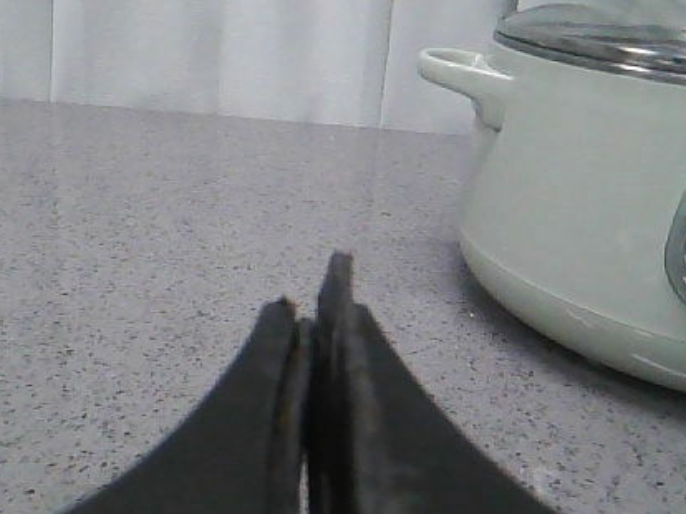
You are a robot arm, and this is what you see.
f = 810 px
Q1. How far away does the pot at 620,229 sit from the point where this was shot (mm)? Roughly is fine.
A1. 320

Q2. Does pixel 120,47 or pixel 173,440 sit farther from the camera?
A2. pixel 120,47

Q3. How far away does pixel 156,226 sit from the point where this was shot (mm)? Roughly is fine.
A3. 481

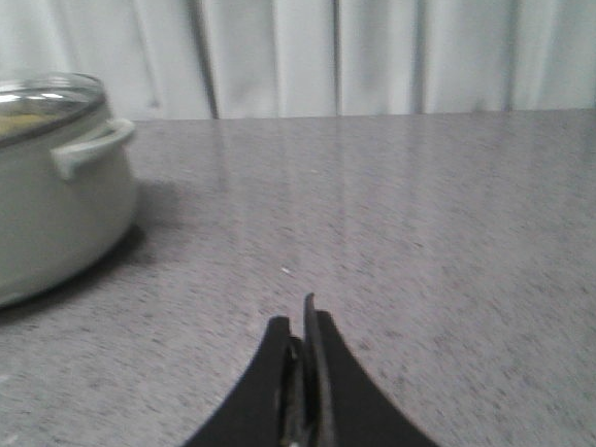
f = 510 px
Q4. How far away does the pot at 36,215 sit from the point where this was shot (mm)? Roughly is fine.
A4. 374

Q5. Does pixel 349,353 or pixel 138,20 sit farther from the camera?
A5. pixel 138,20

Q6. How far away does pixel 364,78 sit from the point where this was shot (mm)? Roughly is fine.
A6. 735

